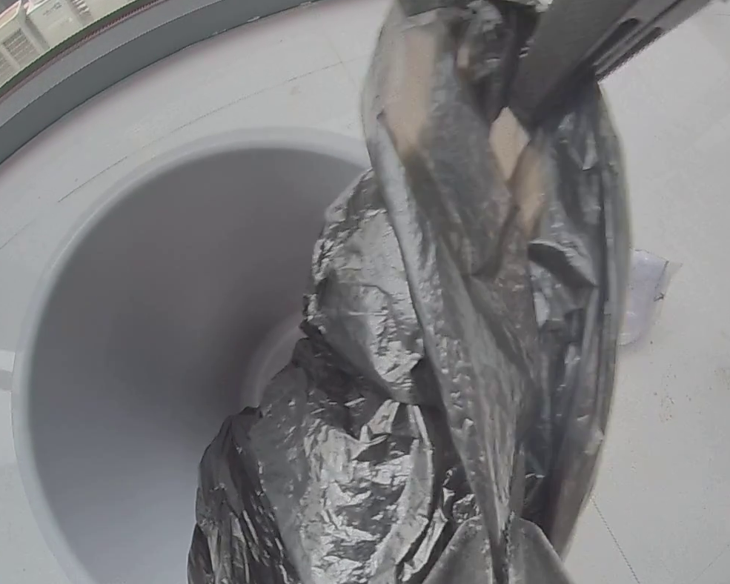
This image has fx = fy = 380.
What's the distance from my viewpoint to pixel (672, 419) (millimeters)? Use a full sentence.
Seen from the camera, pixel (672, 419) lies at a depth of 324 mm.

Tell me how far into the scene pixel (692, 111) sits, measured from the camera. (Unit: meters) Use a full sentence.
The distance between the lens and pixel (692, 111) is 0.438 m.

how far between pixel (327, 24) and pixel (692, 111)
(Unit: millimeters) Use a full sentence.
The straight-line distance between pixel (327, 24) and pixel (692, 111) is 569 mm.

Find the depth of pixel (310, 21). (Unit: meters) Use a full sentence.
Pixel (310, 21) has a depth from the camera of 0.491 m.

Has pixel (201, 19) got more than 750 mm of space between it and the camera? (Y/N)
N

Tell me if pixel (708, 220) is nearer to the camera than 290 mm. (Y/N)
N

